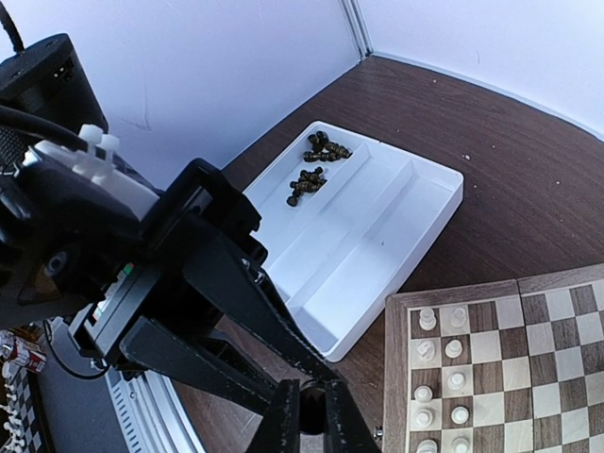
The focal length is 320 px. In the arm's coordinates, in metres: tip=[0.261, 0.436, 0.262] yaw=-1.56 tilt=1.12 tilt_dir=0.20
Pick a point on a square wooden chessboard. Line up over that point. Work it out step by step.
Square wooden chessboard: pixel (529, 362)
Going straight down, the gripper lands at: (396, 419)
Offset right in the image ≈ 0.135 m
Offset up in the image ≈ 0.026 m
Image right, in the arm's axes = (cos(yaw), sin(yaw)) = (cos(-1.56), sin(-1.56)) = (0.011, -1.000)
Image up, in the arm's axes = (-sin(yaw), cos(yaw)) = (1.000, 0.011)
Move = offset right × image right + offset up × image up = 0.135 × (0.011, -1.000) + 0.026 × (1.000, 0.011) = (0.027, -0.135) m
Target = tip + move = (0.261, 0.436) + (0.027, -0.135) = (0.288, 0.301) m
Length of the move = √(0.027² + (-0.135)²) = 0.138 m
Lined up to begin with (within 0.02 m)? 0.138 ≥ 0.02, so no
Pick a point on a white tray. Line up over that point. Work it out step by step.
White tray: pixel (346, 247)
Going straight down, the gripper lands at: (396, 419)
Offset right in the image ≈ -0.037 m
Offset up in the image ≈ 0.208 m
Image right, in the arm's axes = (cos(yaw), sin(yaw)) = (cos(-1.56), sin(-1.56)) = (0.011, -1.000)
Image up, in the arm's axes = (-sin(yaw), cos(yaw)) = (1.000, 0.011)
Move = offset right × image right + offset up × image up = -0.037 × (0.011, -1.000) + 0.208 × (1.000, 0.011) = (0.208, 0.039) m
Target = tip + move = (0.261, 0.436) + (0.208, 0.039) = (0.469, 0.475) m
Length of the move = √(0.208² + 0.039²) = 0.212 m
Lined up to begin with (within 0.02 m)? 0.212 ≥ 0.02, so no
